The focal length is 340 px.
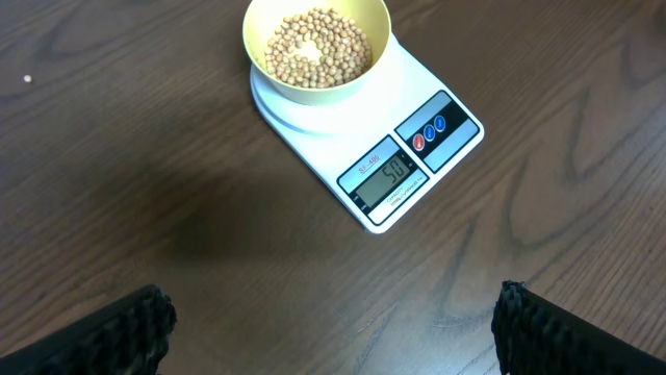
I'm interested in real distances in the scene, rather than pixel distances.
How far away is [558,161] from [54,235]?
474mm

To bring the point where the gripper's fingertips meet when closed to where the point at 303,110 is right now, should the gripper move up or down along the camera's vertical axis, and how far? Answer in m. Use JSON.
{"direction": "up", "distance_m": 0.101}

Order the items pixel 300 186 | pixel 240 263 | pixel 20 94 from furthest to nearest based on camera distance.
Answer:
pixel 20 94 > pixel 300 186 > pixel 240 263

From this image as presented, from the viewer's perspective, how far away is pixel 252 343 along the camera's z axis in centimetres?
27.4

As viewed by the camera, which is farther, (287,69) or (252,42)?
(287,69)

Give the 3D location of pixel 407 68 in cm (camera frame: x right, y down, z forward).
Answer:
(7.0, -11.7, 33.1)

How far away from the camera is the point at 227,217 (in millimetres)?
305

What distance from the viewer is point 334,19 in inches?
12.23

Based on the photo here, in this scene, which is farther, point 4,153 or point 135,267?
point 4,153

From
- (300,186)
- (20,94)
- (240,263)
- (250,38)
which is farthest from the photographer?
(20,94)

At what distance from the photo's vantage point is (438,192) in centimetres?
31.8

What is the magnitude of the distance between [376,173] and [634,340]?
260 mm

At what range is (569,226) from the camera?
1.023ft

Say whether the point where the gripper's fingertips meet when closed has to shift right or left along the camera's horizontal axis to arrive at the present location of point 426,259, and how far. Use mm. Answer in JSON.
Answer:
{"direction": "right", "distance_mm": 81}

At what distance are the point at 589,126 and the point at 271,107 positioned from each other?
32.2cm

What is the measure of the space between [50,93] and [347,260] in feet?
1.12

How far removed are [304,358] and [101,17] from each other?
16.22 inches

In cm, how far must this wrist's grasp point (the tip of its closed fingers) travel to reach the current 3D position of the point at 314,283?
20.1

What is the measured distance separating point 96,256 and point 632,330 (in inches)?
18.34

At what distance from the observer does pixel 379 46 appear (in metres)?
0.29

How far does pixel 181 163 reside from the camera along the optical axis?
1.047 feet

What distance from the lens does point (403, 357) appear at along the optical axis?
274 mm

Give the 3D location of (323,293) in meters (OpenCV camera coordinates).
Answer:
(-0.011, 0.089, 0.288)

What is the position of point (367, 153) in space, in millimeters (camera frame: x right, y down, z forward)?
(29, -31, 305)

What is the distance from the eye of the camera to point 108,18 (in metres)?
0.37

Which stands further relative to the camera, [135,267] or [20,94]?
[20,94]

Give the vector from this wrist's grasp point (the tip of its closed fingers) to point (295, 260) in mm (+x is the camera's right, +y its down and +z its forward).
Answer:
(-34, 30, 200)
